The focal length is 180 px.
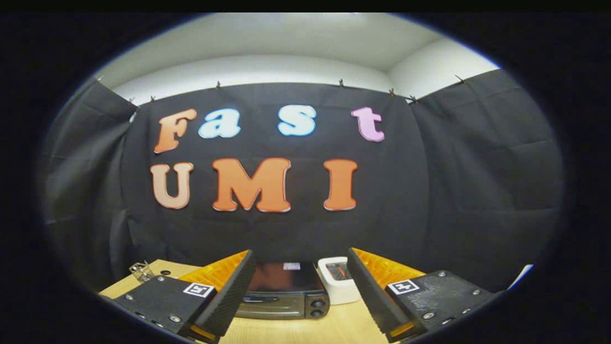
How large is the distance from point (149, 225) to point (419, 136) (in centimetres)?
180.7

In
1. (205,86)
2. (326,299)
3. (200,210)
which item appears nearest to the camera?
(326,299)

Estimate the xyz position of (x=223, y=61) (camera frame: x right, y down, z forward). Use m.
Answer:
(-0.763, -1.252, 1.309)

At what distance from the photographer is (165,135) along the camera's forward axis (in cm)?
80.6

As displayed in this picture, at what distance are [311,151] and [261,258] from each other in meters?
0.654

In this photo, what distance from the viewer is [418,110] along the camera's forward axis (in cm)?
106.1

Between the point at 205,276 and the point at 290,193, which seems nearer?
the point at 205,276

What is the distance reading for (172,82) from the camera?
46.59 inches

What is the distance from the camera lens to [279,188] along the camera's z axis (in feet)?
2.771

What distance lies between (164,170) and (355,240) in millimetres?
1122

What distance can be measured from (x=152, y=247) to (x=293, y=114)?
1.210m

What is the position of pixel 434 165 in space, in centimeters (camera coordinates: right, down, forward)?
(83.3, -7.1, 96.0)

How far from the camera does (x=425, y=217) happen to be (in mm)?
923

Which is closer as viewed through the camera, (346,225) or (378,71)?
(346,225)

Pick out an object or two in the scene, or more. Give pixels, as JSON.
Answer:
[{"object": "white tray", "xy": [338, 278]}, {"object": "closed toaster oven", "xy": [283, 294]}, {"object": "pale wooden table", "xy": [296, 336]}]

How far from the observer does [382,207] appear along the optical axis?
35.23 inches

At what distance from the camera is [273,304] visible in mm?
300

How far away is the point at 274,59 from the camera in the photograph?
1423 millimetres
